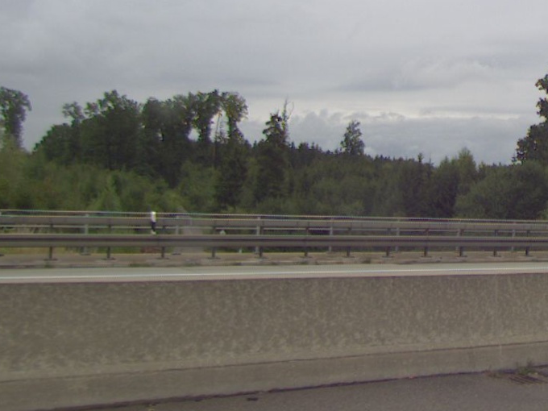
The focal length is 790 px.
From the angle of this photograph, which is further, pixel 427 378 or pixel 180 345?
pixel 427 378

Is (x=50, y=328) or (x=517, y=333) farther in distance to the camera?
(x=517, y=333)

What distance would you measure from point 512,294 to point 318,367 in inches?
83.7

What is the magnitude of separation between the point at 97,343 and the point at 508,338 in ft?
12.1

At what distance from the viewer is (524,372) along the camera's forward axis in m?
7.20

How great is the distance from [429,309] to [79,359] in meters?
2.95

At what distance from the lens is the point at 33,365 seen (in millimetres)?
6216

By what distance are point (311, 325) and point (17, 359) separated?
2.18m

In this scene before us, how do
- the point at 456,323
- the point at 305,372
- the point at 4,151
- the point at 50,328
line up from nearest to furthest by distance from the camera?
1. the point at 50,328
2. the point at 305,372
3. the point at 456,323
4. the point at 4,151

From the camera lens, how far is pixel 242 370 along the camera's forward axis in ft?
21.6

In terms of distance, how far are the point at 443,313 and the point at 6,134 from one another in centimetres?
8379

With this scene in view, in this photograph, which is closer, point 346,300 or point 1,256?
point 346,300

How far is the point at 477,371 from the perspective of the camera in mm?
7161

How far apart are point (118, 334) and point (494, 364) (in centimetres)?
338

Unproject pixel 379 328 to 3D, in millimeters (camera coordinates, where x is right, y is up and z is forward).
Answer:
(941, -1051, 7034)

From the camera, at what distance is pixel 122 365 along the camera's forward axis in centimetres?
632

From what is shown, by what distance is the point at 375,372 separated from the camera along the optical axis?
6946mm

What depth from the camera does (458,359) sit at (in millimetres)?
7172

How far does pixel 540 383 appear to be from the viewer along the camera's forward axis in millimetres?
6723

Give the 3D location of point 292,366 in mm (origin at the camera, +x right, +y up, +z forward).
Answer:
(169, -1283, 6743)

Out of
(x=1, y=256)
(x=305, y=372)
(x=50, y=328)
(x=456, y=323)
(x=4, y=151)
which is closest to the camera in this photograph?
(x=50, y=328)

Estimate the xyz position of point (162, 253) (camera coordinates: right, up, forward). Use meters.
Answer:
(-2.80, -1.24, 22.42)

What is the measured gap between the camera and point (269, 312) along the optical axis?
6786mm
